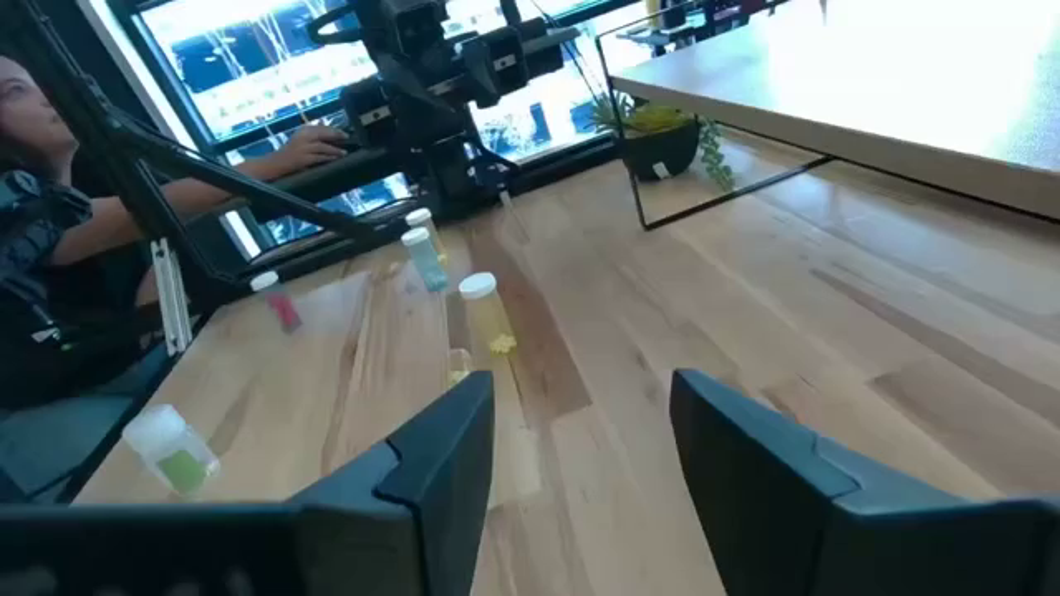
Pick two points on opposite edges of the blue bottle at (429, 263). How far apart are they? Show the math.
Real span ≈ 6.5 cm
Opposite edges: (412, 231), (442, 288)
Span in the image = √((442 - 412)² + (288 - 231)²) = 64 px
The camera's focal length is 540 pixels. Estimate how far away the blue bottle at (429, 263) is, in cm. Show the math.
Depth = focal length × real span / span in the image = 540 × 6.5 / 64 = 54.8 cm
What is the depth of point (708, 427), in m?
0.09
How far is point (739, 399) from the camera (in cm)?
8.9
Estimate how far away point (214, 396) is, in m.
0.50
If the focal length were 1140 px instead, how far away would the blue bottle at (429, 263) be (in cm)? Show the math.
Depth = focal length × real span / span in the image = 1140 × 6.5 / 64 = 115.8 cm
